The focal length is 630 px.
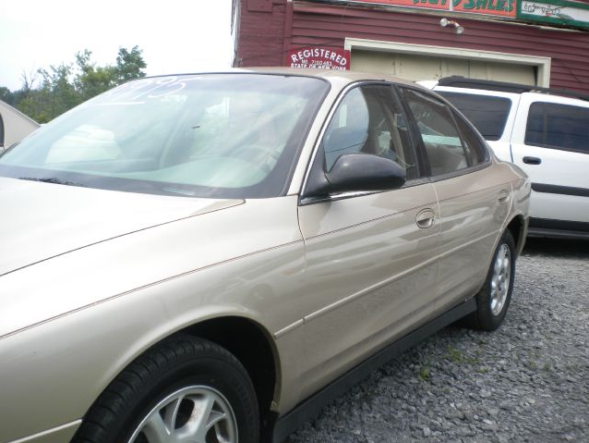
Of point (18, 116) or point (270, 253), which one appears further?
point (18, 116)

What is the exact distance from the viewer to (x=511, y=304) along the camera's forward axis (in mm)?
4699

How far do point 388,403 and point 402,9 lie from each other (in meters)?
10.5

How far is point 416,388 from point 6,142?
6.14 m

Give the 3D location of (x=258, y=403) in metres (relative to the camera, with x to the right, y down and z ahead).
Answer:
(-0.12, 0.62, 2.13)

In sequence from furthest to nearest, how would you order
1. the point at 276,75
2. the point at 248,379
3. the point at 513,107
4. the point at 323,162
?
the point at 513,107 > the point at 276,75 > the point at 323,162 > the point at 248,379

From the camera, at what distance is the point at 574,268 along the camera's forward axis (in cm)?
617

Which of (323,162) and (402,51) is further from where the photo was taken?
(402,51)

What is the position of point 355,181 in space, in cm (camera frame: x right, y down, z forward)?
(22, -14, 225)

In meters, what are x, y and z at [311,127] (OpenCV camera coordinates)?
(0.07, -0.36, 2.40)

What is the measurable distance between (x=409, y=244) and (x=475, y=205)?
0.86m

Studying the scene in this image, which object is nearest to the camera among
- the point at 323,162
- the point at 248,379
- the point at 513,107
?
the point at 248,379

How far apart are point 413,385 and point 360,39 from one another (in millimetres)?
9778

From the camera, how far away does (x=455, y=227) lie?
316 centimetres

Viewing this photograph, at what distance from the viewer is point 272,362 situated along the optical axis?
6.77 ft

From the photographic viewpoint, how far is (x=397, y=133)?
9.82 ft

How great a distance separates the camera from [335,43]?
11.8 meters

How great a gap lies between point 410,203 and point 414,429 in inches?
39.0

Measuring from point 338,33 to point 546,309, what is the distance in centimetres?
838

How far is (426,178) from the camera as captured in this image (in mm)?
3039

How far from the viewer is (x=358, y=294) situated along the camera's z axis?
2.40 metres

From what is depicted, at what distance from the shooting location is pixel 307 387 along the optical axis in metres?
2.25

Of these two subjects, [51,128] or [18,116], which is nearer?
[51,128]
